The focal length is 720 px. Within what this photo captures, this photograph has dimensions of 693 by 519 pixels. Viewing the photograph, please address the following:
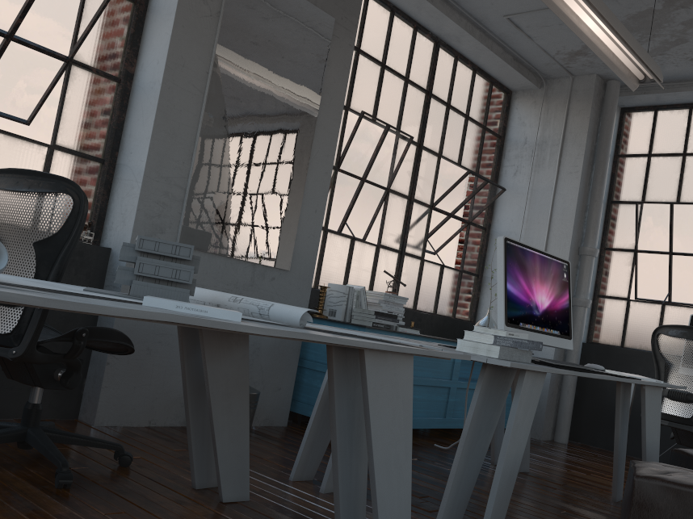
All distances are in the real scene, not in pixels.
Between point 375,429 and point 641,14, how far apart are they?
4.34 m

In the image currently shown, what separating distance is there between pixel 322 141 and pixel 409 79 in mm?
1486

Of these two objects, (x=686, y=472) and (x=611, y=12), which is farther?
(x=611, y=12)

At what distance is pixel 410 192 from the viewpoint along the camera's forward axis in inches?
231

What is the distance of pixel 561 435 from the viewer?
20.3 ft

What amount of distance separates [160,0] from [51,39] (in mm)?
639

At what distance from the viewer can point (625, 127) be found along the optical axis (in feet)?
22.3

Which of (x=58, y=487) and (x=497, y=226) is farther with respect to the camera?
(x=497, y=226)

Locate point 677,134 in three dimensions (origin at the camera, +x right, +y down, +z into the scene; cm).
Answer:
(300, -113, 647)

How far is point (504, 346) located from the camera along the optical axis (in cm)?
277

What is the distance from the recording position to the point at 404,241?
5.83m

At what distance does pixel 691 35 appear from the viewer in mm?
5331

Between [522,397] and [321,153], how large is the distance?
7.97ft

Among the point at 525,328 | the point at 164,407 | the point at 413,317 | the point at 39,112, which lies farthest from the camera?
the point at 39,112

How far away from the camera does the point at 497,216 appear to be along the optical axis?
6.77m

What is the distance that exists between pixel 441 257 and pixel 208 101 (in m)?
33.4

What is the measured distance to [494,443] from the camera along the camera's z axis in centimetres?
444

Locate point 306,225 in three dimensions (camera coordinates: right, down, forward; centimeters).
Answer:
(-26, -22, 458)

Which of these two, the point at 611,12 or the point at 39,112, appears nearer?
the point at 611,12

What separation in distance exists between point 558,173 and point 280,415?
3486mm

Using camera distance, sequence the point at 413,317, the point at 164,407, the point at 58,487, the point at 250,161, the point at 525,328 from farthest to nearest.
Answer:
the point at 413,317, the point at 250,161, the point at 164,407, the point at 525,328, the point at 58,487

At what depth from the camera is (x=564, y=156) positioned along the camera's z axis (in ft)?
21.1

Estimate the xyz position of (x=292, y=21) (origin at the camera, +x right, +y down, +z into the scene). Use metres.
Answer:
(-0.32, -1.44, 4.34)
